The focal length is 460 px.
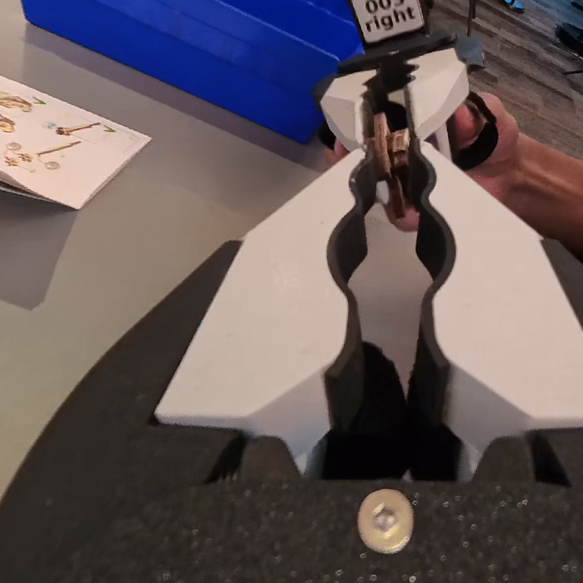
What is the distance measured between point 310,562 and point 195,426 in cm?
2.5

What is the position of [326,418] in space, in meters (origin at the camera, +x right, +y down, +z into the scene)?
(0.007, 0.019, 0.077)

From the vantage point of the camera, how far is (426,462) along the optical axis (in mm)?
287

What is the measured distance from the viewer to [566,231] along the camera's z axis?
1.051 feet

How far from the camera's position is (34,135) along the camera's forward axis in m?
0.356

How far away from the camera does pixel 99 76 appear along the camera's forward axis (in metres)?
0.414

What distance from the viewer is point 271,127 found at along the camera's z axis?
16.79 inches

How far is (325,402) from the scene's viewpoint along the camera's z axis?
0.245 ft

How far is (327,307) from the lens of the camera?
0.083 metres

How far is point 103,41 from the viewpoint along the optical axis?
414 millimetres

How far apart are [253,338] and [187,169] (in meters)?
0.322

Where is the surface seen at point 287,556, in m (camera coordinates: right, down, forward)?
(0.001, 0.026, 0.054)

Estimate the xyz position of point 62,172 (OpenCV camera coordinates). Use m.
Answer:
(-0.149, -0.085, 0.345)

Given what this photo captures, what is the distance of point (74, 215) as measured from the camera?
33.3 cm
